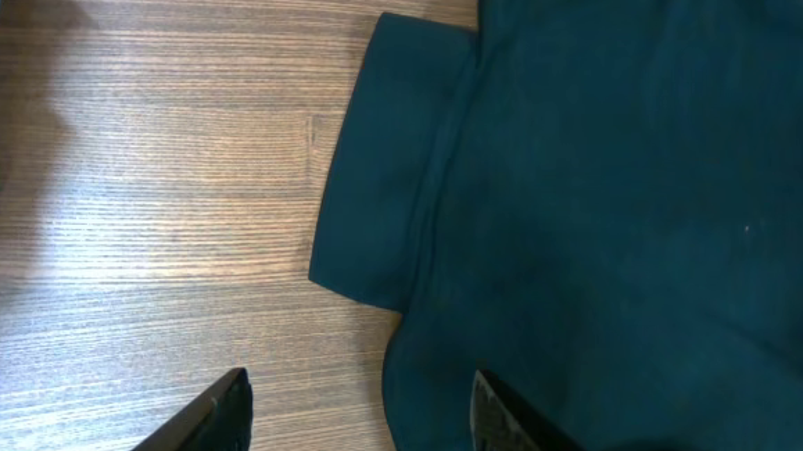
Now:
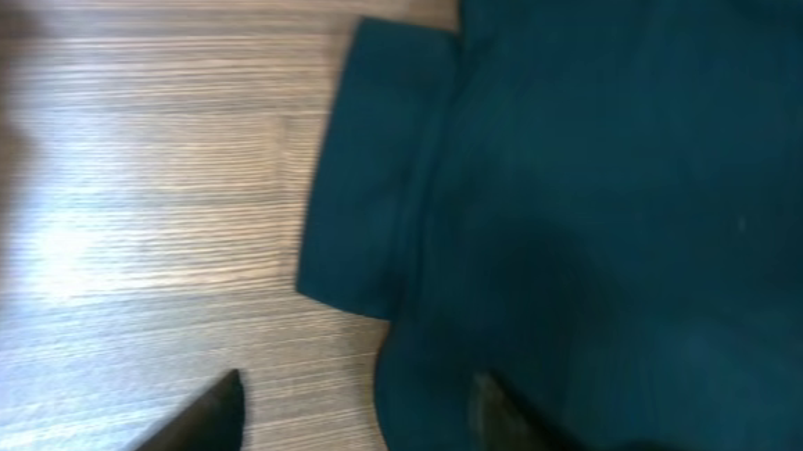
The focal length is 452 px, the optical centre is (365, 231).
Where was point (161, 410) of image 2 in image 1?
[183, 397]
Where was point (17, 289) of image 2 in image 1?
[49, 273]
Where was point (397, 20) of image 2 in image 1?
[427, 26]
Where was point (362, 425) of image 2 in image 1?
[378, 420]
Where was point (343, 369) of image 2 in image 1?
[360, 365]
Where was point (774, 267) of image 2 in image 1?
[781, 281]
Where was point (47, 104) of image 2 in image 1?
[87, 94]
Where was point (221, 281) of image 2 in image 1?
[246, 273]
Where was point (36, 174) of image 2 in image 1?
[73, 161]
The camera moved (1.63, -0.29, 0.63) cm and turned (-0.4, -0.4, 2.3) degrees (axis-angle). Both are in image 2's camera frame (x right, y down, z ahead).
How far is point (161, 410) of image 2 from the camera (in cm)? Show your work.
Match in image 1: (183, 397)
Lens distortion: small
With the camera's turn undone = (183, 397) rotated by (0.4, 0.4, -2.3) degrees = (194, 400)
Disparity in x = 194 - 161 = 33 px
Pixels from centre = 194 - 365 = -171 px
Depth = (focal length * move right - pixels from centre * move ahead) / disparity = (452 * 1.63 - (-171) * 0.63) / 33 = (736.76 - (-107.73)) / 33 = 844.49 / 33 = 25.6 cm
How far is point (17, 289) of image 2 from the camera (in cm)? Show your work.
Match in image 1: (49, 273)
Lens distortion: small
With the camera's turn undone = (49, 273) rotated by (0.4, 0.4, -2.3) degrees = (56, 282)
Disparity in x = 56 - 17 = 39 px
Pixels from centre = 56 - 365 = -309 px
Depth = (focal length * move right - pixels from centre * move ahead) / disparity = (452 * 1.63 - (-309) * 0.63) / 39 = (736.76 - (-194.67)) / 39 = 931.43 / 39 = 23.9 cm
